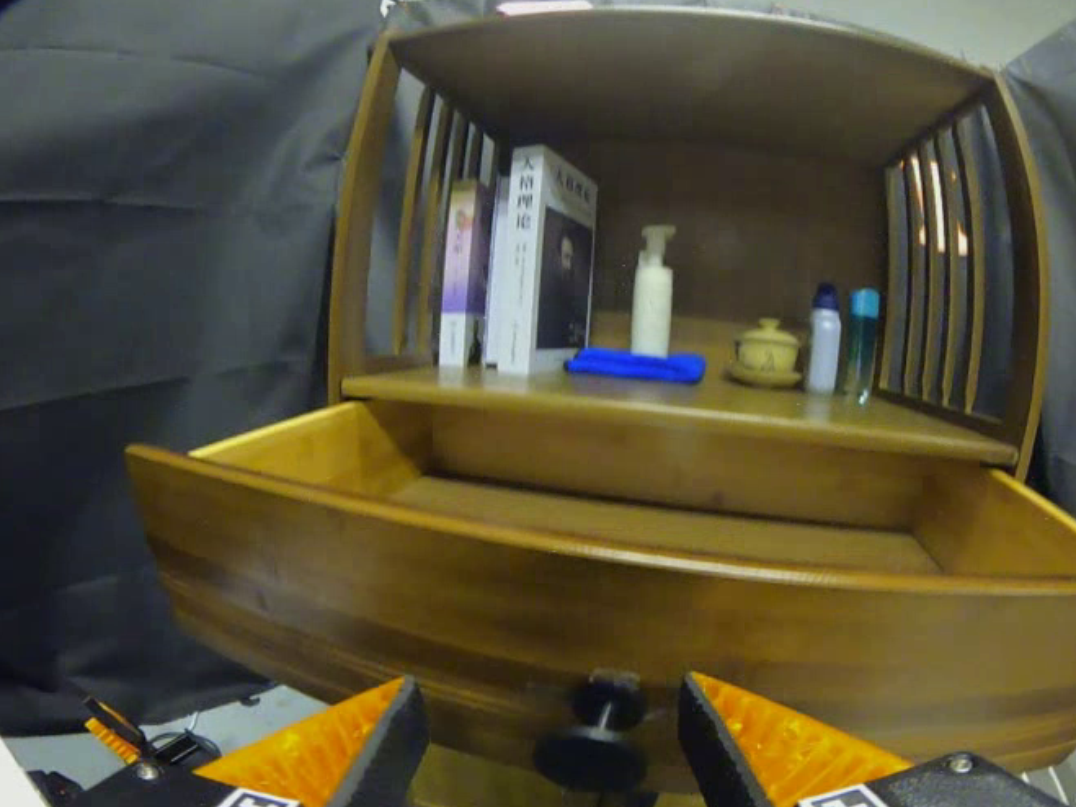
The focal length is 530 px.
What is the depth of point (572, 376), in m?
0.499
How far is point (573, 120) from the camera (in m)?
0.536
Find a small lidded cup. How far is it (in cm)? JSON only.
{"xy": [768, 350], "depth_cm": 51.9}
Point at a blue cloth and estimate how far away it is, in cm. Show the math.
Location: (637, 365)
Edges: (567, 361), (706, 369)
Size in pixels = √((706 − 567)² + (369 − 361)²) = 139 px
Actual size ≈ 14.2 cm
Distance from the camera = focal length × actual size ÷ size in pixels = 530 × 14.2 ÷ 139 = 54.1 cm
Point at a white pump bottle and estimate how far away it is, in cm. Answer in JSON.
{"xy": [652, 293], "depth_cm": 55.5}
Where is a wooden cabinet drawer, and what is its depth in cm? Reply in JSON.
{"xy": [634, 619], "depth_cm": 17.2}
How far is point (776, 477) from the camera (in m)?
0.451
